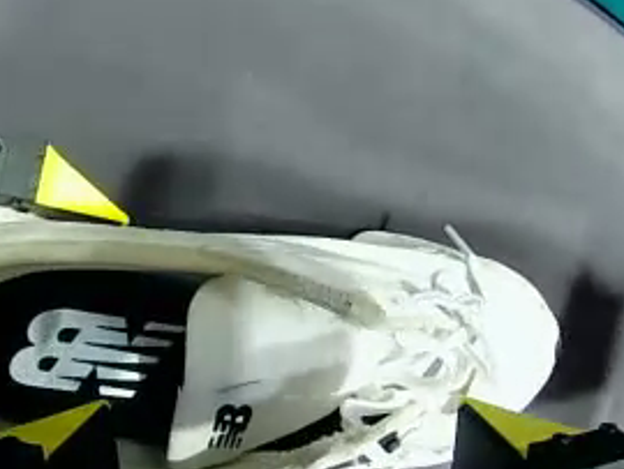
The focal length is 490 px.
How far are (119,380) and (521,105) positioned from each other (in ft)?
0.93

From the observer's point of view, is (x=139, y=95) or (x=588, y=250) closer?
(x=139, y=95)

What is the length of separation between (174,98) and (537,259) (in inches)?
9.51

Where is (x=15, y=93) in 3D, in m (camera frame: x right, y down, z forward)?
(-0.124, -0.060, 0.173)

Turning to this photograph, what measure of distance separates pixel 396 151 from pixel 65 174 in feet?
0.54

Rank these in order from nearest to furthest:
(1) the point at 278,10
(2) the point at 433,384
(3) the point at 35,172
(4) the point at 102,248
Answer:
1. (4) the point at 102,248
2. (3) the point at 35,172
3. (2) the point at 433,384
4. (1) the point at 278,10

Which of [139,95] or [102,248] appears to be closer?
[102,248]

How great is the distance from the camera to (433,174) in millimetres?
262

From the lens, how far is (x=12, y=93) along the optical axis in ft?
0.57

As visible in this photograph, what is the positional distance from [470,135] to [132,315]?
21.2 centimetres

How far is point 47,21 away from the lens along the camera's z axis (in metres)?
0.18

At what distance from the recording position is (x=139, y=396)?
15.8cm

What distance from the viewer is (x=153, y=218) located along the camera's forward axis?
200mm

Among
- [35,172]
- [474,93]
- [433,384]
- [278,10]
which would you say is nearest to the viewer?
[35,172]

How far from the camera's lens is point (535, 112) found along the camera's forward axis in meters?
0.30

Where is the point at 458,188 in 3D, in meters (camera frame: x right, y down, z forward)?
(0.084, -0.026, 0.270)

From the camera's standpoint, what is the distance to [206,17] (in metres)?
0.21

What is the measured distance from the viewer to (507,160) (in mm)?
288

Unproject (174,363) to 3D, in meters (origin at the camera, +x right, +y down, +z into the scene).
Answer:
(-0.048, 0.046, 0.164)

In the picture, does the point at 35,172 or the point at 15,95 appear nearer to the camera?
the point at 35,172

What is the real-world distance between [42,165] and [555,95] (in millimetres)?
326

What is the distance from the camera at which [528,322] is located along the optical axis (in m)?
0.21

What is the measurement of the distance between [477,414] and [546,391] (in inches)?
9.73
